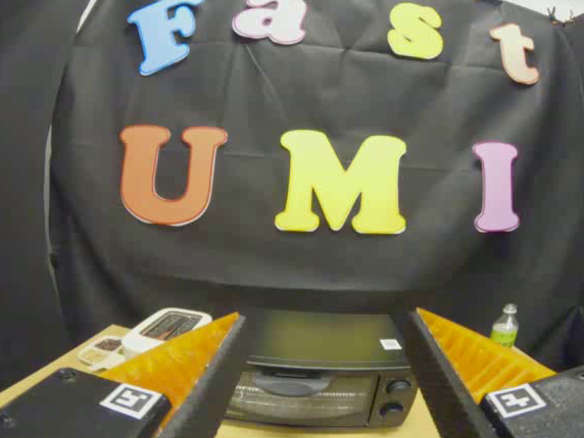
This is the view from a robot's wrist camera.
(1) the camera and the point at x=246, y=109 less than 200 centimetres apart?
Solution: yes
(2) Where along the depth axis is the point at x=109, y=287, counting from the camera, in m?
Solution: 0.85 metres
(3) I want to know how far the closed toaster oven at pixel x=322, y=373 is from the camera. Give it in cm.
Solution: 41 centimetres
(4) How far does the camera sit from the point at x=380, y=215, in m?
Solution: 0.85 metres
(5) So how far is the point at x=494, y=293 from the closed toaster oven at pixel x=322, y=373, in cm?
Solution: 68 centimetres
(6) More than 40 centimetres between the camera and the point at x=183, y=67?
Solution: yes
